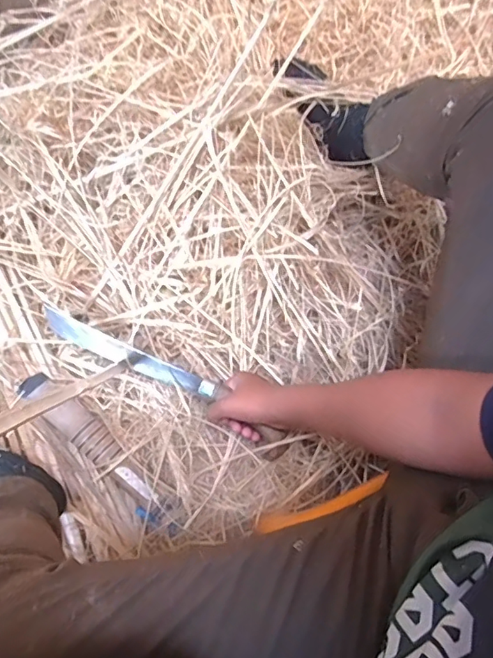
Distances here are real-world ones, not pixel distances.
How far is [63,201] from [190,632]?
66.0 cm

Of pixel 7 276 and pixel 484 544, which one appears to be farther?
pixel 7 276

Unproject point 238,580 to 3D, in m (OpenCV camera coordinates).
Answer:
(-0.006, 0.174, 0.346)

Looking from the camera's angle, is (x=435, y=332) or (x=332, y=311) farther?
(x=332, y=311)

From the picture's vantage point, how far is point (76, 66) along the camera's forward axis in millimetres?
739

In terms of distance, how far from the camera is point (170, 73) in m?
0.77

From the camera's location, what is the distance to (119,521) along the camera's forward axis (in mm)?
705

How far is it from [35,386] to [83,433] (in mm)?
98

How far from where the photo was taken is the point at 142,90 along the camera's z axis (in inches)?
29.41

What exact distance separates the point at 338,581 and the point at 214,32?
0.76m

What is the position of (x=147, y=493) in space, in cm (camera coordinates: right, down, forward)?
(-13.9, 23.1, 69.9)

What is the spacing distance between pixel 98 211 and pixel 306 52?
0.47 metres

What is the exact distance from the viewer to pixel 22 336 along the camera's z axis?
744 millimetres

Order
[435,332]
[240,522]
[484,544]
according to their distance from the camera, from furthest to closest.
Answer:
1. [240,522]
2. [435,332]
3. [484,544]

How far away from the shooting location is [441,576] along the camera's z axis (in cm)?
33.3

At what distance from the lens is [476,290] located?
44.9 centimetres

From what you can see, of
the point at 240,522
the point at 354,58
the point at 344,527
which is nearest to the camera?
the point at 344,527

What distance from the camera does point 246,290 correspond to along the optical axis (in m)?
0.70

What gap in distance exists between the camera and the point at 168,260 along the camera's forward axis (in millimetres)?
743

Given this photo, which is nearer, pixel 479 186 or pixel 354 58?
pixel 479 186

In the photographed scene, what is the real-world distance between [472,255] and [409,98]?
0.29m

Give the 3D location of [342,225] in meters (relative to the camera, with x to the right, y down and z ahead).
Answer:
(0.158, -0.170, 0.818)

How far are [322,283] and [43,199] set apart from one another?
0.46 m
